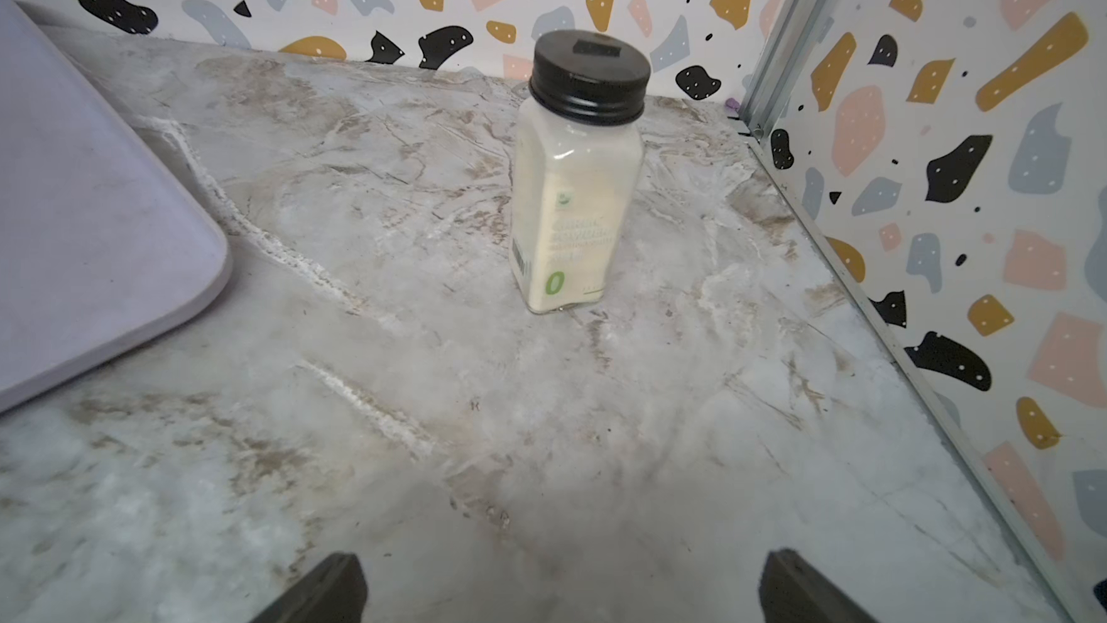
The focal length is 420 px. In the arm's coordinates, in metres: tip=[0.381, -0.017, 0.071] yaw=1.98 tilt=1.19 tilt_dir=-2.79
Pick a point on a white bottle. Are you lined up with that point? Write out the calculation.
White bottle: pixel (580, 149)
Where the gripper would land if lowered straight down: (542, 622)
Error right in the image ≈ 0.000 m
Error up in the image ≈ 0.121 m
Image right, in the arm's axes = (cos(yaw), sin(yaw)) = (cos(1.98), sin(1.98)) = (-0.398, 0.917)
Image up, in the arm's axes = (-sin(yaw), cos(yaw)) = (-0.917, -0.398)
Move = error right × image right + error up × image up = 0.000 × (-0.398, 0.917) + 0.121 × (-0.917, -0.398) = (-0.111, -0.048) m
Goal = tip + move = (0.381, -0.017) + (-0.111, -0.048) = (0.270, -0.065) m
Distance to move = √((-0.111)² + (-0.048)²) = 0.121 m
Lined up (within 0.02 m)? 0.121 ≥ 0.02, so no
